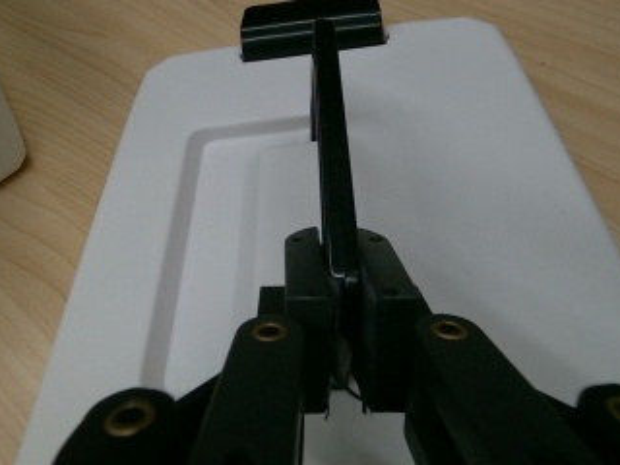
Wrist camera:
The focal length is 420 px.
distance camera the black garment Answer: Black garment not found.
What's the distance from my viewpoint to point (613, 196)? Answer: 185 millimeters.
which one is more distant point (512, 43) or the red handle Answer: Red handle not found.
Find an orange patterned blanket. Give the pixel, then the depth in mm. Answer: Orange patterned blanket not visible.
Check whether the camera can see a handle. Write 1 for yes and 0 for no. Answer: 1
